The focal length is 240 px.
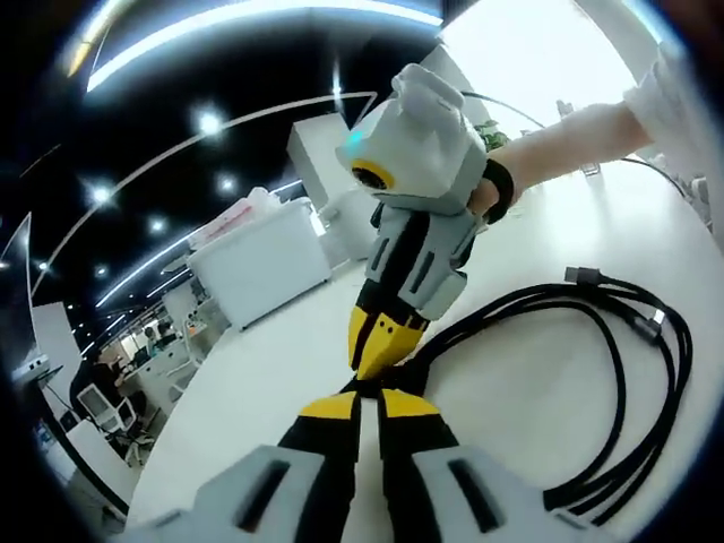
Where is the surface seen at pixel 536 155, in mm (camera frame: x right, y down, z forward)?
(135, -97, 140)

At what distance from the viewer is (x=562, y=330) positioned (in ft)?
0.375

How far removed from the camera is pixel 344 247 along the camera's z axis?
91.9cm

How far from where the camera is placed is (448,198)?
0.119 meters

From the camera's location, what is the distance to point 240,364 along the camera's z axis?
0.351 m

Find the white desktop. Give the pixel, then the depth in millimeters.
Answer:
(283,373), 253 millimeters

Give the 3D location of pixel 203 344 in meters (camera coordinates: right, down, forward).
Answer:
(-1.803, 0.744, 2.028)

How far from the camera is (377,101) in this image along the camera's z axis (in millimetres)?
3201

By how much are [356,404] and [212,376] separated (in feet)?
1.366

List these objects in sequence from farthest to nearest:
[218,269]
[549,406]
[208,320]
[208,320] → [218,269] → [549,406]

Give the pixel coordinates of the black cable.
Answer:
(634,373)

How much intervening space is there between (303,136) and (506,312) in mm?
3278

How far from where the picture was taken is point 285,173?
14.446 feet

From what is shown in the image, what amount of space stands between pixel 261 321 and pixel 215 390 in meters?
0.369

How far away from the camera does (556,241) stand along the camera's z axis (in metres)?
0.233

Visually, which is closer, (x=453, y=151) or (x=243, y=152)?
(x=453, y=151)

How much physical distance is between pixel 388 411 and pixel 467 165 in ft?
0.417

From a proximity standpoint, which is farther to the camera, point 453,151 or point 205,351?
point 205,351

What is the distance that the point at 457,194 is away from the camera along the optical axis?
0.384 feet
